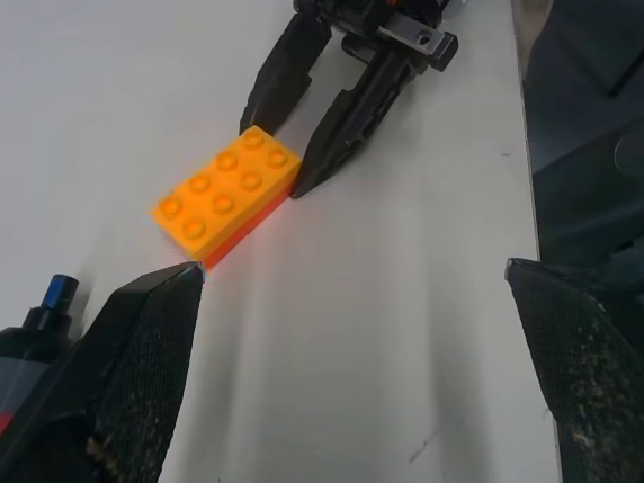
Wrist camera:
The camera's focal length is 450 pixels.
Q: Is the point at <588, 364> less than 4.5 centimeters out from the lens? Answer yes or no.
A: No
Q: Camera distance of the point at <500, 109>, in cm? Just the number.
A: 21.5
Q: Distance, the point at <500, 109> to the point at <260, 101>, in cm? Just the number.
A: 11.5
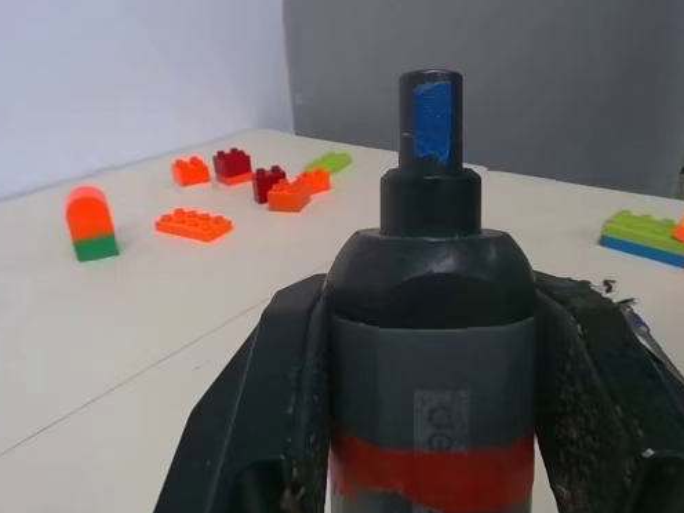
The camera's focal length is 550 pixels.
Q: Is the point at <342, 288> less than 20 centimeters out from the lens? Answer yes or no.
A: Yes
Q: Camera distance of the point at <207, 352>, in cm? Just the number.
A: 37.0
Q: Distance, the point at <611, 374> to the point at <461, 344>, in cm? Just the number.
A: 2.0
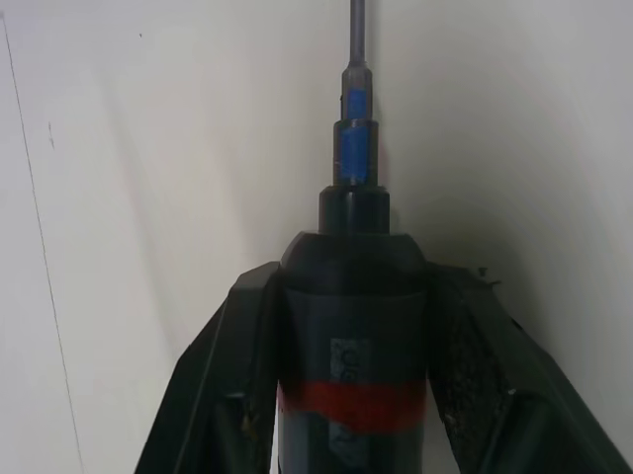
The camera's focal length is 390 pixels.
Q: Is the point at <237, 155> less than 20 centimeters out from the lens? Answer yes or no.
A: Yes
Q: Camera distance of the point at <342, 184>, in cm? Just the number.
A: 9.0
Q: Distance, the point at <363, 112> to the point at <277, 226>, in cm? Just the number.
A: 3.6
